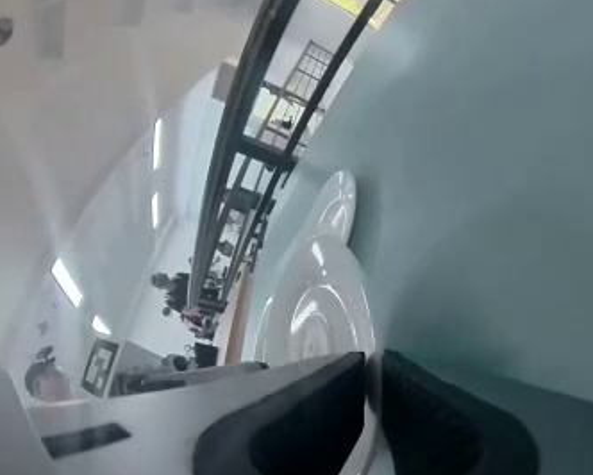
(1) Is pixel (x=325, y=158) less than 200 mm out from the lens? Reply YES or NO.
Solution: NO.
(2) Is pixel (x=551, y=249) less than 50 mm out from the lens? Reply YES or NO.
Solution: NO.
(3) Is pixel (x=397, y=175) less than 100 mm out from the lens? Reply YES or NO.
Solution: NO.
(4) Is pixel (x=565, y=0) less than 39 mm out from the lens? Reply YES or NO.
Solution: NO.
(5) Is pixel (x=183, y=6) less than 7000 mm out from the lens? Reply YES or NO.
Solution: YES.
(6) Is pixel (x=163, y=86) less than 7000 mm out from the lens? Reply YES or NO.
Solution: YES.
